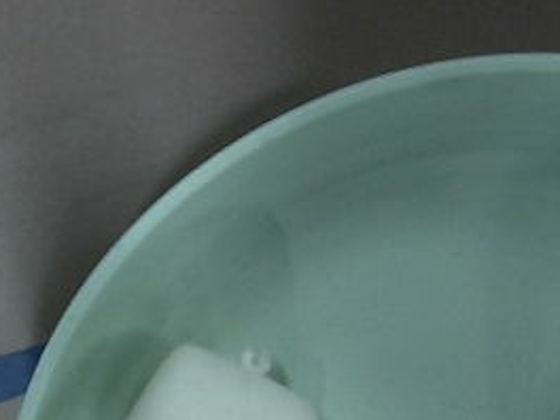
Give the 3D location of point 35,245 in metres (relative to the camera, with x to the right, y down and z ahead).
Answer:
(-0.051, 0.007, 0.202)

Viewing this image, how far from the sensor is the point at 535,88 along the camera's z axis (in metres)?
0.181

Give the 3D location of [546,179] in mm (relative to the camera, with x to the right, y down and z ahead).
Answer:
(52, -6, 199)

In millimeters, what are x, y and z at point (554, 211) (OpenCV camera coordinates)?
(55, 0, 201)

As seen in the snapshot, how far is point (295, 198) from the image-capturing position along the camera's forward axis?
0.626 feet

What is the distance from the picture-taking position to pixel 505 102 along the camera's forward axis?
0.184 metres

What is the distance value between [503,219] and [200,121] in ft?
0.210

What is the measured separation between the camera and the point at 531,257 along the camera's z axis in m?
0.203

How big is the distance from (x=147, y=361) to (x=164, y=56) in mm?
61

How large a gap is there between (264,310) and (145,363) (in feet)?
0.087

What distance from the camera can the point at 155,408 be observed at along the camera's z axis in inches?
6.90

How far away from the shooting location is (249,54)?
199 mm

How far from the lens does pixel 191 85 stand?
0.653 ft

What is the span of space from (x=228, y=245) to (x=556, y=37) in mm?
77

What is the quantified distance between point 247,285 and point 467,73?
59 millimetres

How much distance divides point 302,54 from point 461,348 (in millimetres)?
69

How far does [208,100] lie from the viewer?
7.86 inches

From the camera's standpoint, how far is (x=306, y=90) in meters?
0.201
